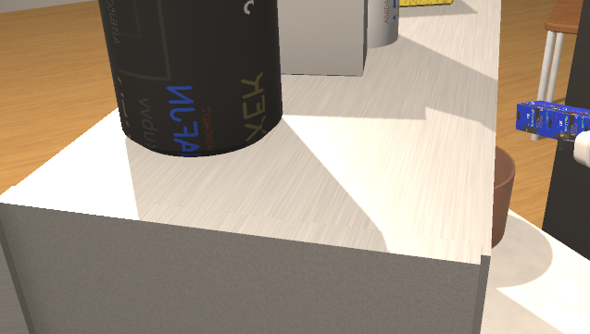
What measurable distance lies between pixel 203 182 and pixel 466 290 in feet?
0.394

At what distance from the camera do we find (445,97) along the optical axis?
0.359 metres

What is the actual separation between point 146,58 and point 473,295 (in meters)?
0.164

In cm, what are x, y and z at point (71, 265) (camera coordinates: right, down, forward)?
(-9.5, 4.2, 28.0)

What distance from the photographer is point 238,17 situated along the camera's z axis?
0.277 metres

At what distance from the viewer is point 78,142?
12.74 inches

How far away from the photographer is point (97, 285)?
0.282m

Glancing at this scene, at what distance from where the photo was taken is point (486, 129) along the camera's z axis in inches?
12.63

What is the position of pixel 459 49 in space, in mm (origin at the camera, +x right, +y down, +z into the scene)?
(110, -78, 431)

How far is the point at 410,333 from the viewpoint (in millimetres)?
247

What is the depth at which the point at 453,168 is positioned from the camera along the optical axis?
0.287m

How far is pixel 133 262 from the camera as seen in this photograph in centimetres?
27.0
